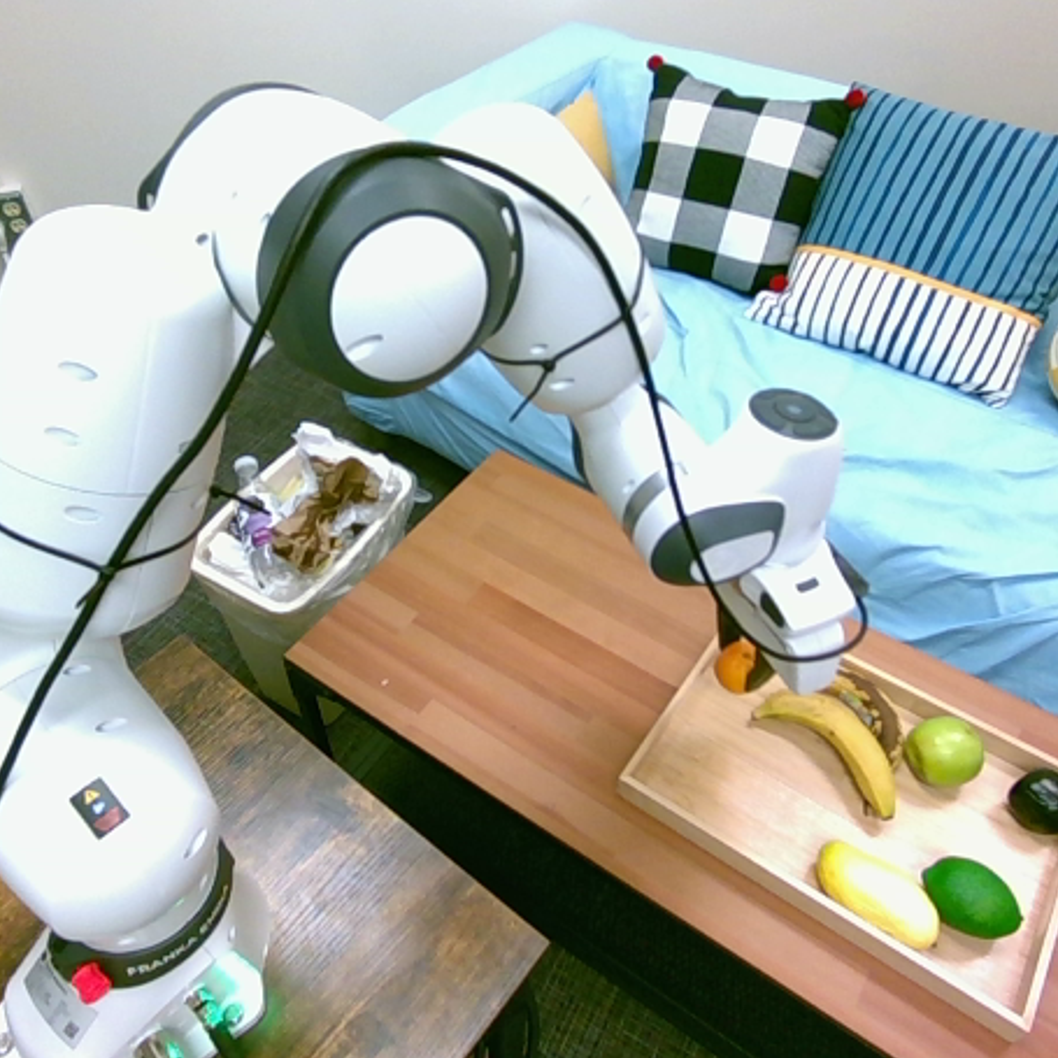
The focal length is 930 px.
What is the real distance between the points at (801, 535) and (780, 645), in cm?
11.9
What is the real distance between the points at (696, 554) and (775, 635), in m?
0.189
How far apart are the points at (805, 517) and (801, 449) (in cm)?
7.6
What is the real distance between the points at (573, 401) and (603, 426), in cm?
3.4
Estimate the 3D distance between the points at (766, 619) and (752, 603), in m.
0.023
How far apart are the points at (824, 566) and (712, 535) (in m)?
0.156
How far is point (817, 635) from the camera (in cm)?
80.3
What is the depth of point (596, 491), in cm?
79.4
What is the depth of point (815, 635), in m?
0.803
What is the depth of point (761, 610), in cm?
86.1
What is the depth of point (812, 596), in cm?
79.0
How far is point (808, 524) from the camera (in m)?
0.777
